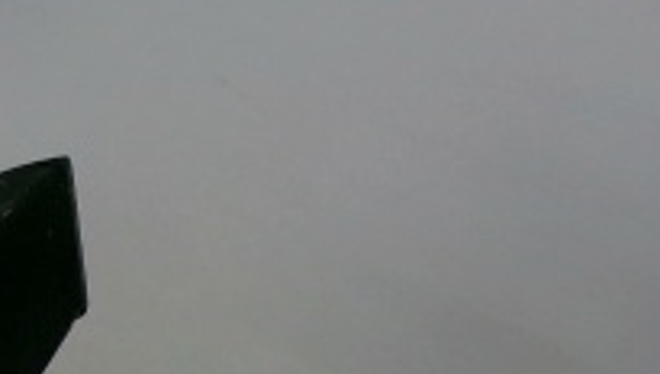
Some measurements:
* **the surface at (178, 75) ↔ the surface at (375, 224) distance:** 0.145 meters.
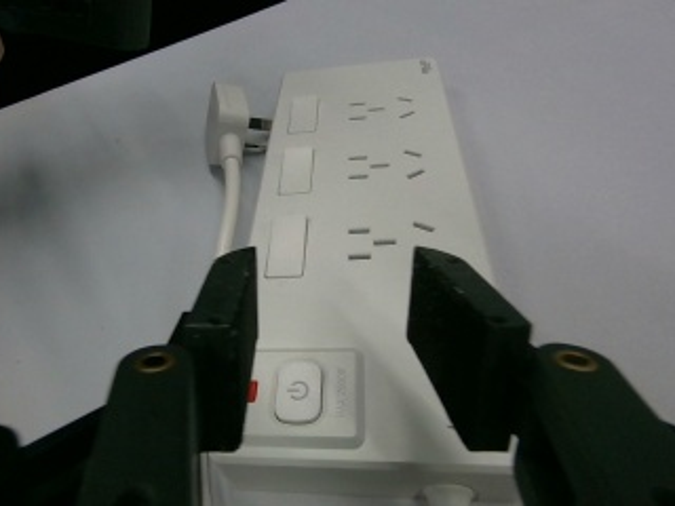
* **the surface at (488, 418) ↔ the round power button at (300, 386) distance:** 0.067 meters.
